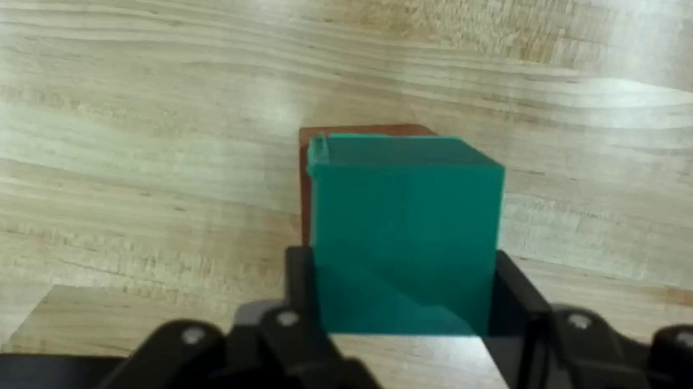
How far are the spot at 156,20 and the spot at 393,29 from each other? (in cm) 9.3 centimeters
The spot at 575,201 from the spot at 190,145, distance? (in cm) 16.1 centimeters
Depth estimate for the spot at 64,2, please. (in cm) 23.3 centimeters
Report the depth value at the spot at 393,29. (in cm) 24.3 centimeters
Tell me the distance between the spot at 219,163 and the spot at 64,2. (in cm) 8.7 centimeters
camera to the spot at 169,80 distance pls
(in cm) 24.2 centimeters
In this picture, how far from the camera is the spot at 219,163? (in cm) 25.0 centimeters
